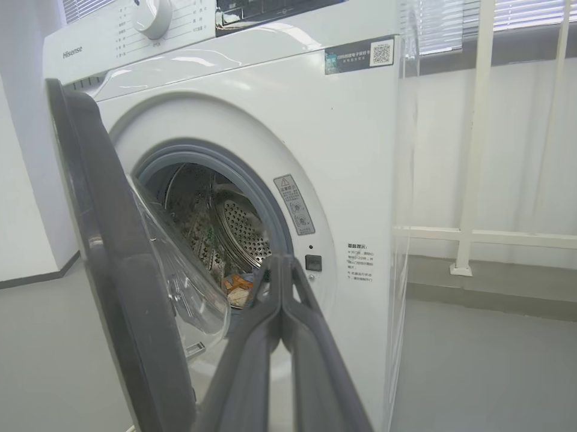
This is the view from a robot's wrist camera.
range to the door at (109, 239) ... 17.1 cm
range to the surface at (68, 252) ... 167.0 cm
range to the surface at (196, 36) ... 35.9 cm
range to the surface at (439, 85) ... 108.7 cm
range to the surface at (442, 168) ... 113.8 cm
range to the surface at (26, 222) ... 146.2 cm
